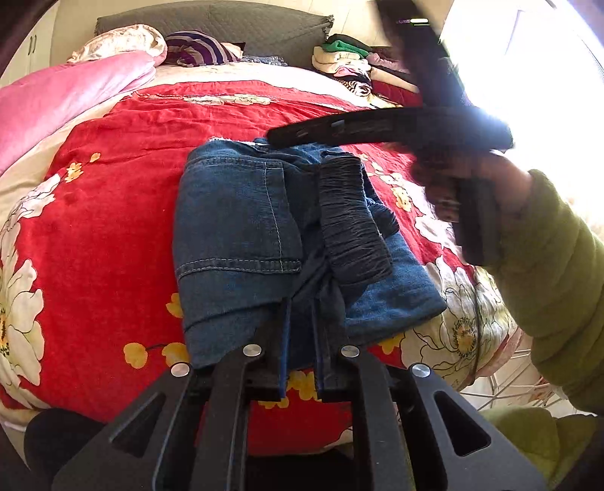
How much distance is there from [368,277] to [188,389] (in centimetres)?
10.0

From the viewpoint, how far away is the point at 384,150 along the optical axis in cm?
40.0

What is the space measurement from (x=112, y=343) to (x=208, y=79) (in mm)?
934

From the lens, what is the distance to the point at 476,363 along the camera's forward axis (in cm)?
16.4

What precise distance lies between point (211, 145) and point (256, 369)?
0.182 meters

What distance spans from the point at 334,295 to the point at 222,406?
3.23 inches

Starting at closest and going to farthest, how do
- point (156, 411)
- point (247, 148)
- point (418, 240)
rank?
point (156, 411)
point (247, 148)
point (418, 240)

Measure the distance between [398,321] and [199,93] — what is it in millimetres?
592

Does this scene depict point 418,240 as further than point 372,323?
Yes

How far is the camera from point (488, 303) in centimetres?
20.4

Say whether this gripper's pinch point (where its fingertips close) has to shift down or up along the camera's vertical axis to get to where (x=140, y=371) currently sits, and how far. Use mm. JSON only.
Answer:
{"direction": "down", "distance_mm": 36}

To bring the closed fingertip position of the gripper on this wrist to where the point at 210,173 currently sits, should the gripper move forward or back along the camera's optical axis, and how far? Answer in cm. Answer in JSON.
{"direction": "forward", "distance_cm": 2.2}

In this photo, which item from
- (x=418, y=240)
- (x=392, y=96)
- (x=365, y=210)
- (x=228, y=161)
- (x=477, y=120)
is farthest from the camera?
(x=392, y=96)

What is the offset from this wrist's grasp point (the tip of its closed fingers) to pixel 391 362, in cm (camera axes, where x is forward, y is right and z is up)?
(1.3, 6.6, -4.7)

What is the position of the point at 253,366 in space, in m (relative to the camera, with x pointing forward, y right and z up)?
(0.069, -0.015, -0.039)

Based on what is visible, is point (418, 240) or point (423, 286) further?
point (418, 240)

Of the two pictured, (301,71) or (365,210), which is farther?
(301,71)

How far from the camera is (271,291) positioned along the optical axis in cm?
11.0

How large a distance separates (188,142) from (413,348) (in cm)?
31.8

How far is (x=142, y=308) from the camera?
118 mm

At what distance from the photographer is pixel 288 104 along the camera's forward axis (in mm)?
440

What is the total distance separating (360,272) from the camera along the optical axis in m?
0.120

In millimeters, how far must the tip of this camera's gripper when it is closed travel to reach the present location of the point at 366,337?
48

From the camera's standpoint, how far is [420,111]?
0.296 feet

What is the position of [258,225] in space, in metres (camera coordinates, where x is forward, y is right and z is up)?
(0.130, -0.023, 0.013)

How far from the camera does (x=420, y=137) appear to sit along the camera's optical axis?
9.7cm

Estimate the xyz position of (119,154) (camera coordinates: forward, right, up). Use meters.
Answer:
(0.203, -0.222, 0.116)
